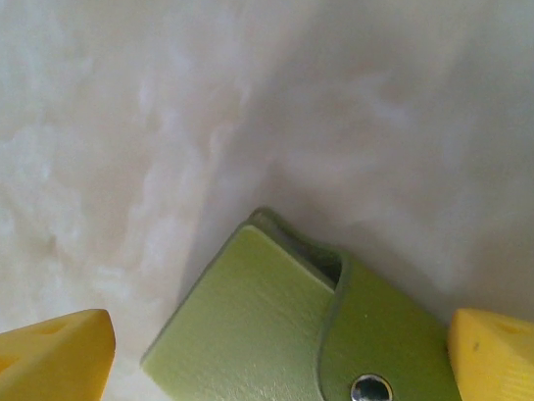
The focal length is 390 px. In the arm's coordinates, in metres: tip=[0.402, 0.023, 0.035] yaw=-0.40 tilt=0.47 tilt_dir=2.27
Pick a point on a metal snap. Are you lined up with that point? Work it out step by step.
Metal snap: pixel (370, 394)
Going straight down, the gripper lands at: (292, 315)
Gap right in the image ≈ 0.022 m
Gap up in the image ≈ -0.013 m
Image right, in the arm's axes = (cos(yaw), sin(yaw)) = (cos(-0.40), sin(-0.40)) = (0.921, -0.389)
Image up, in the arm's axes = (-sin(yaw), cos(yaw)) = (0.389, 0.921)
Move = gap right × image right + gap up × image up = 0.022 × (0.921, -0.389) + (-0.013) × (0.389, 0.921) = (0.015, -0.021) m
Target = tip + move = (0.402, 0.023) + (0.015, -0.021) = (0.417, 0.002) m
Length of the move = √(0.015² + (-0.021)²) = 0.026 m
Lined up (within 0.02 m)? 0.026 ≥ 0.02, so no
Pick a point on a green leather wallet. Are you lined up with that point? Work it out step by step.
Green leather wallet: pixel (260, 346)
Going straight down, the gripper lands at: (292, 315)
Gap right in the image ≈ -0.008 m
Gap up in the image ≈ -0.011 m
Image right, in the arm's axes = (cos(yaw), sin(yaw)) = (cos(-0.40), sin(-0.40)) = (0.921, -0.389)
Image up, in the arm's axes = (-sin(yaw), cos(yaw)) = (0.389, 0.921)
Move = gap right × image right + gap up × image up = -0.008 × (0.921, -0.389) + (-0.011) × (0.389, 0.921) = (-0.012, -0.007) m
Target = tip + move = (0.402, 0.023) + (-0.012, -0.007) = (0.390, 0.016) m
Length of the move = √((-0.012)² + (-0.007)²) = 0.014 m
Lined up (within 0.02 m)? 0.014 < 0.02, so yes
